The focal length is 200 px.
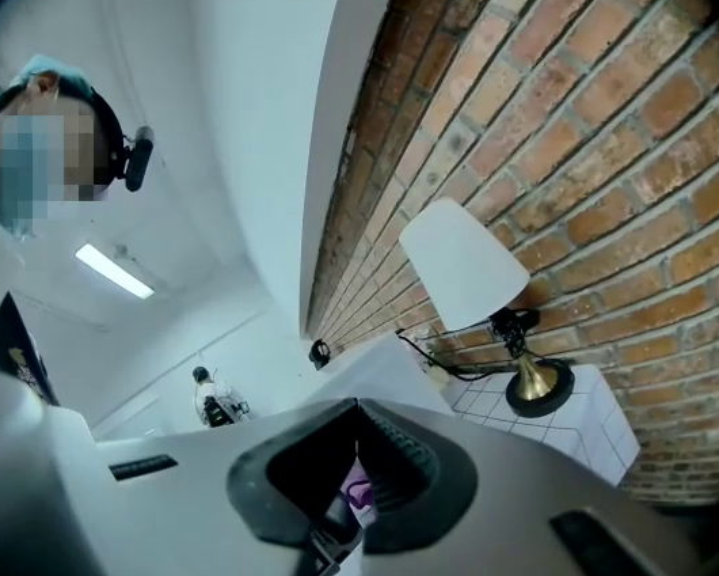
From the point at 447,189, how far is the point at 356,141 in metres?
0.280

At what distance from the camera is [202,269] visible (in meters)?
2.720

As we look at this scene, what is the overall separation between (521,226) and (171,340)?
13.868ft

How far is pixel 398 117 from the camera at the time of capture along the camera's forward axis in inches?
13.92

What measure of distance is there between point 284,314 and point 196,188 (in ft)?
6.577

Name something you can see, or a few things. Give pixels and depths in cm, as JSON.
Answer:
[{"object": "lamp", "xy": [468, 264], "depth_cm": 25.5}]

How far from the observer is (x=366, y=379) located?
1.171ft

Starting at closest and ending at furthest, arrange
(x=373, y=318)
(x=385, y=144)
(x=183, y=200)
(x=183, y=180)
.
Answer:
(x=385, y=144) → (x=373, y=318) → (x=183, y=180) → (x=183, y=200)

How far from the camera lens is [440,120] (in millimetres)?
298

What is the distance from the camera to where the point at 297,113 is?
0.366 m

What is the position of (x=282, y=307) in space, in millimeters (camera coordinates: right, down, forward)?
(-977, 246, 2506)

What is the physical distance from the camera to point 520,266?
0.250 metres

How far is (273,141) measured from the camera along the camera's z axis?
519 millimetres

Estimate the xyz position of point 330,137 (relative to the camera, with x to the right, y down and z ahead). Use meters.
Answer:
(-0.066, -0.347, 0.415)

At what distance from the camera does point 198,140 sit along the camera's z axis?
49.85 inches

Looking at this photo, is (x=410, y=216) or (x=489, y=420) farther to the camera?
(x=410, y=216)

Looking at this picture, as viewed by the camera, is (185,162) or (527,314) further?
(185,162)

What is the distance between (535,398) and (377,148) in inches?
23.74
